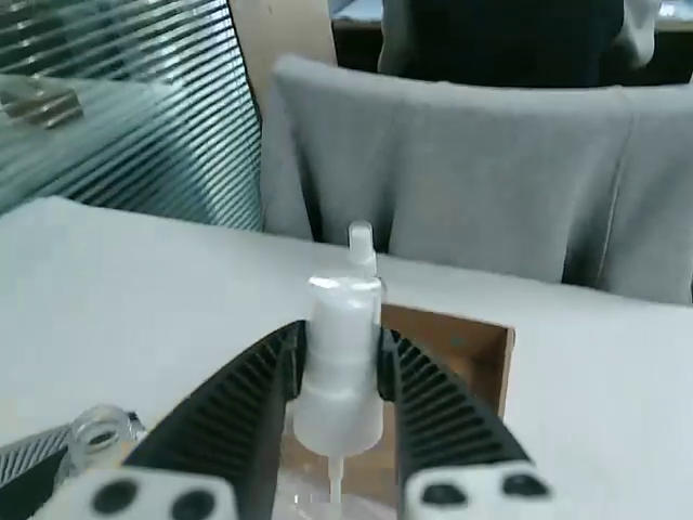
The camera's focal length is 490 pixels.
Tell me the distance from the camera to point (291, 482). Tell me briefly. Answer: 36.7 centimetres, roughly.
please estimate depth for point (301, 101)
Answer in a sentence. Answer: It's roughly 53.9 centimetres from the lens.
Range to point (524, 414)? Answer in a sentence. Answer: That's 40.0 centimetres.
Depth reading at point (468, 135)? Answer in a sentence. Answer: It's 48.0 centimetres away.
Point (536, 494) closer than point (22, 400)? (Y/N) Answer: Y
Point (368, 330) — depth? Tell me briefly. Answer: Approximately 13.0 centimetres.
